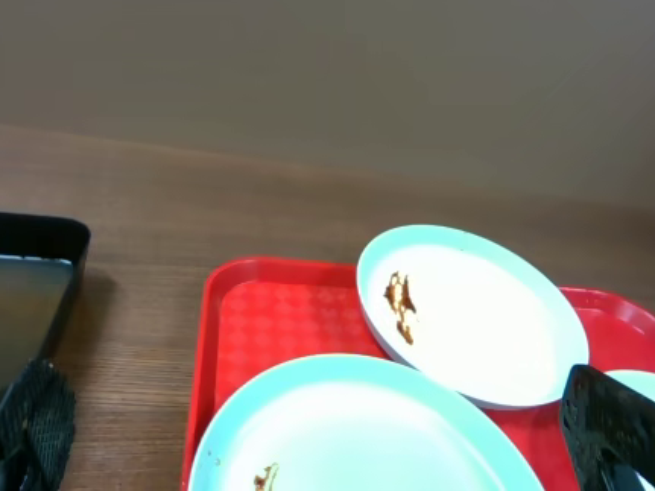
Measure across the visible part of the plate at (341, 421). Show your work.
True span ≈ 16.1 cm
Edge pixels: (212, 422), (491, 422)
Span in the image = 491 - 212 = 279 px
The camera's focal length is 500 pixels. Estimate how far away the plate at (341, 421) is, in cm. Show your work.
Distance = focal length · true span / span in the image = 500 · 16.1 / 279 = 28.9 cm
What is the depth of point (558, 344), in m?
0.379
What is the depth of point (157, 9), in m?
0.516
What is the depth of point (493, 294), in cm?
42.8
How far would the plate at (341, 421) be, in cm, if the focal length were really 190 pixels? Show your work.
Distance = focal length · true span / span in the image = 190 · 16.1 / 279 = 11.0 cm
